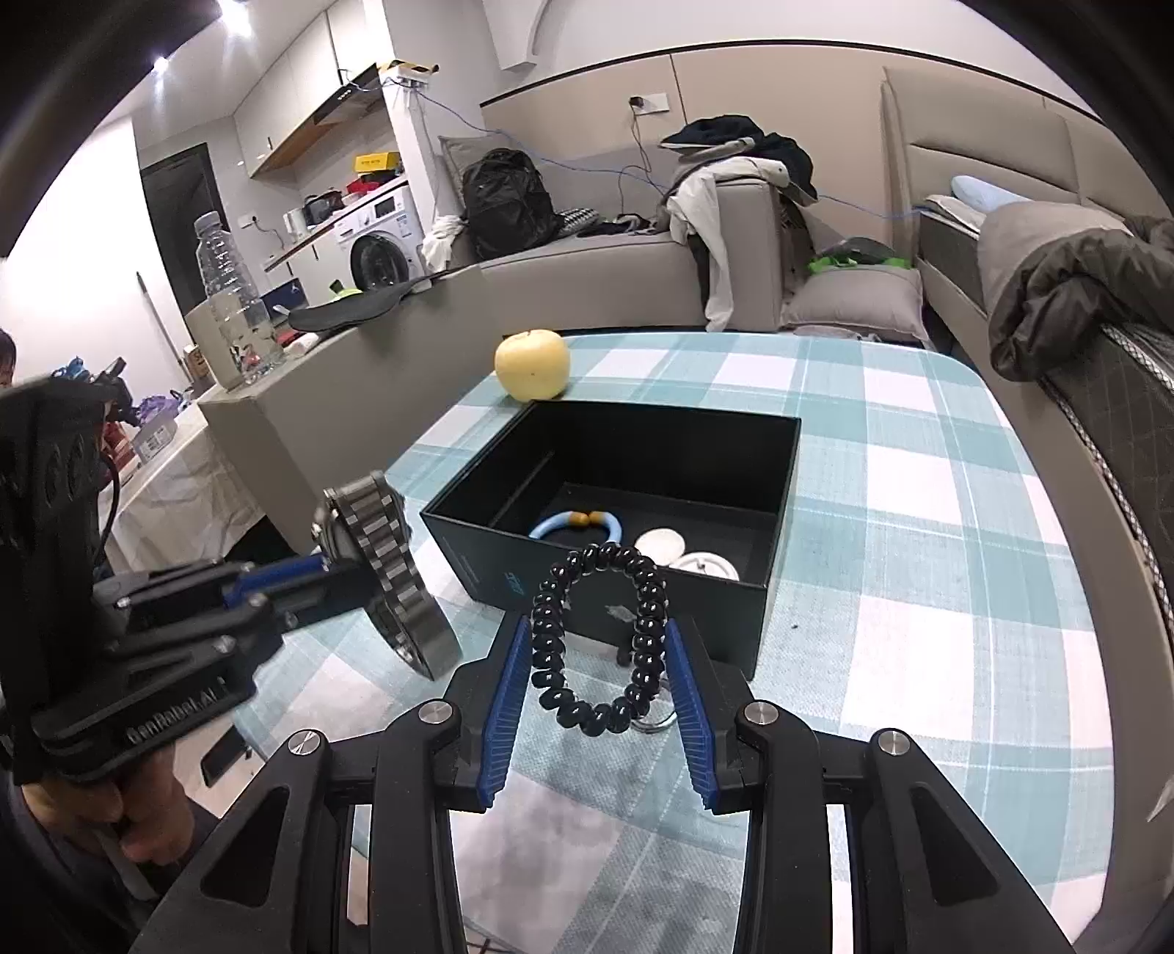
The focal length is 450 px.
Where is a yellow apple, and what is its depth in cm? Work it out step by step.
Pixel: (532, 362)
Edge pixels: (494, 365), (569, 365)
Apparent size = 569 - 494 = 75 px
Real size ≈ 7.3 cm
Depth = focal length * real size / apparent size = 450 * 7.3 / 75 = 43.8 cm
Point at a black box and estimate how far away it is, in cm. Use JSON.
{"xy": [711, 475], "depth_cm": 27.3}
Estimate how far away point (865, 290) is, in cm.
112.4
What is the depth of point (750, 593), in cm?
15.4
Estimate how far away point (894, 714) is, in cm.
16.2
